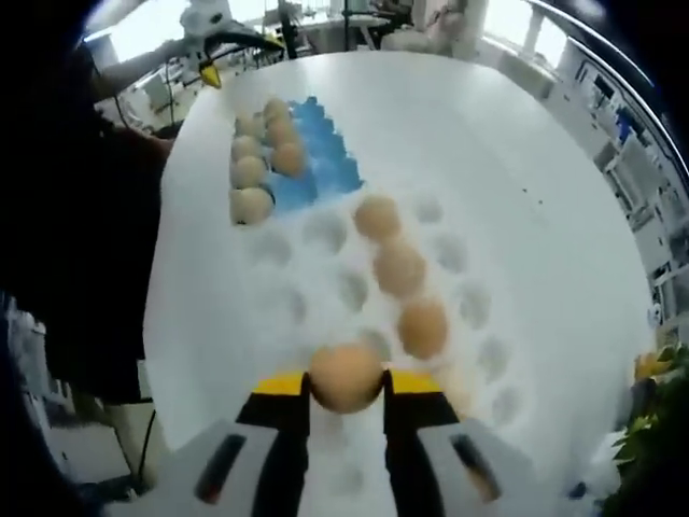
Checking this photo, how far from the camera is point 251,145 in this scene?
0.750ft

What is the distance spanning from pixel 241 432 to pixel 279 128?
11.14 inches

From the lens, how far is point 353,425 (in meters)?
0.143

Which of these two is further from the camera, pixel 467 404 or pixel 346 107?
pixel 346 107

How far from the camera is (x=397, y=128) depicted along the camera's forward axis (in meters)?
0.300

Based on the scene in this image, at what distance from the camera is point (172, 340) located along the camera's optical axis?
0.623 feet

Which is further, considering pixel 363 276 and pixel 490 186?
pixel 490 186

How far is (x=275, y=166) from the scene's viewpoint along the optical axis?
0.731ft

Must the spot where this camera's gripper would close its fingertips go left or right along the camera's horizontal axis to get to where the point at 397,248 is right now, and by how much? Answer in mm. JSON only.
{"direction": "right", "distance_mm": 30}

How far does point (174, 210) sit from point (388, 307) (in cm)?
32.0

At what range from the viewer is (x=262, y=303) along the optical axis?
0.181 meters

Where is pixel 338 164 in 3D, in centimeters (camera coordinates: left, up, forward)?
(1.0, 11.4, 23.9)

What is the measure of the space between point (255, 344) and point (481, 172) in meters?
0.349

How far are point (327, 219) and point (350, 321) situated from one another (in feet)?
0.306

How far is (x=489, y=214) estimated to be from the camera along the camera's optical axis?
0.239m

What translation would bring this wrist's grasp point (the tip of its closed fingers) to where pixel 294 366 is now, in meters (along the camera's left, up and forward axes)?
(0.052, -0.024, 0.033)

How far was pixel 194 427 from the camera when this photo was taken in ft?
0.505

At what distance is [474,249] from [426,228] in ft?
0.175

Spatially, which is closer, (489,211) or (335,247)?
(335,247)

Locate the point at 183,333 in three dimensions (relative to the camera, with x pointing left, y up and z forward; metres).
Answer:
(0.179, -0.075, 0.193)

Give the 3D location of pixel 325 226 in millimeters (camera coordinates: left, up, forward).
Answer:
(19, 35, 201)

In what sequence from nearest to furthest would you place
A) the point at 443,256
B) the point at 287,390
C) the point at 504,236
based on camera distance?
the point at 287,390, the point at 443,256, the point at 504,236

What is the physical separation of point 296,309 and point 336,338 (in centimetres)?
4.0

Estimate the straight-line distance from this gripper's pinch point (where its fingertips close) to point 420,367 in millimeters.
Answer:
56

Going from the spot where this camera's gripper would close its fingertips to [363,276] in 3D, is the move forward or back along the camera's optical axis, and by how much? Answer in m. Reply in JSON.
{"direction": "forward", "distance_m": 0.056}

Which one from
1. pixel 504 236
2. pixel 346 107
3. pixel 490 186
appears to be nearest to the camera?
pixel 504 236

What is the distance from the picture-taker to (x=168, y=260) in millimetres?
227
